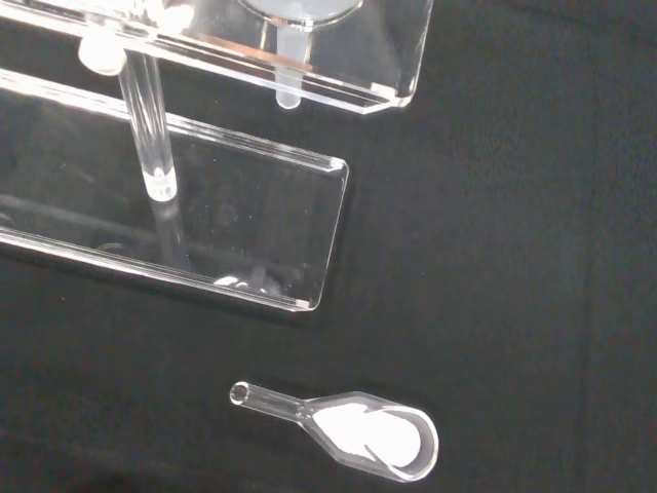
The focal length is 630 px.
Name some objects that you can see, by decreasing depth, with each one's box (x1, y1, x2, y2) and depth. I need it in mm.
clear acrylic rack: [0, 0, 432, 311]; 352 mm
white powder: [313, 404, 421, 467]; 319 mm
clear glass scoop: [230, 382, 438, 483]; 318 mm

